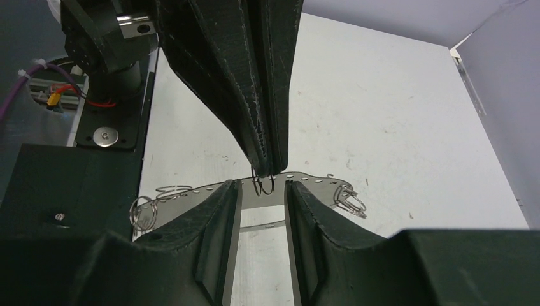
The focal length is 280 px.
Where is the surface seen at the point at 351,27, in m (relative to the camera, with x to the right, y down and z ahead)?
(0.197, -0.295, 0.647)

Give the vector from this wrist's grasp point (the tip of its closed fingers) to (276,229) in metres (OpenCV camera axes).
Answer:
(0.014, 0.087, 0.230)

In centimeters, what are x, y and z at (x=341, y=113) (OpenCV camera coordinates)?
(13.5, -7.2, 51.2)

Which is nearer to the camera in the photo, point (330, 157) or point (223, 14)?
point (223, 14)

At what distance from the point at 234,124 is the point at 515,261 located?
4.29 inches

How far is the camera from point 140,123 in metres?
0.39

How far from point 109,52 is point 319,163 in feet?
1.05

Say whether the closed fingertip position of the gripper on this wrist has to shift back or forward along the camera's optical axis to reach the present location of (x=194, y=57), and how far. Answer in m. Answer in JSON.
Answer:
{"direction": "back", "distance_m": 0.029}

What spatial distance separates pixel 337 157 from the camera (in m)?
0.47

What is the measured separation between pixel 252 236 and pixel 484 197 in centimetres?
47.3

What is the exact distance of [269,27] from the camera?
0.10 metres

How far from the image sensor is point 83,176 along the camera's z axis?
332mm

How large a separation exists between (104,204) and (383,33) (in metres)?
0.69

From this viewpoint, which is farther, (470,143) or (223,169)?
(470,143)

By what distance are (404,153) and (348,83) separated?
0.17 meters

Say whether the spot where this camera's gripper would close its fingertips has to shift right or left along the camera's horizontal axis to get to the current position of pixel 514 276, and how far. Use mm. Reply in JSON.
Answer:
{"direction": "right", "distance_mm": 31}

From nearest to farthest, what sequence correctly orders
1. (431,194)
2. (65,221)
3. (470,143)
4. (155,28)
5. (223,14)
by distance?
(223,14), (155,28), (65,221), (431,194), (470,143)

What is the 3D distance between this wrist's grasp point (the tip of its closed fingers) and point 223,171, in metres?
0.25

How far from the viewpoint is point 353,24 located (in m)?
0.68

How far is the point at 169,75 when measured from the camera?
0.43 meters

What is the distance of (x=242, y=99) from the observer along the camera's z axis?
4.17 inches

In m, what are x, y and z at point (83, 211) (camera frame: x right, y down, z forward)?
(-0.213, 0.068, 0.316)

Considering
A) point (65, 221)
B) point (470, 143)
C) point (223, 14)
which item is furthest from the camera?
point (470, 143)

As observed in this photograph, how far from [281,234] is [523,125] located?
610 millimetres

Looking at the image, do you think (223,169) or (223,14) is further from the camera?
(223,169)

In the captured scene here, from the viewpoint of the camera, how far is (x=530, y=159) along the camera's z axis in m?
0.58

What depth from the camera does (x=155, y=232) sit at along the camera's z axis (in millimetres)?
78
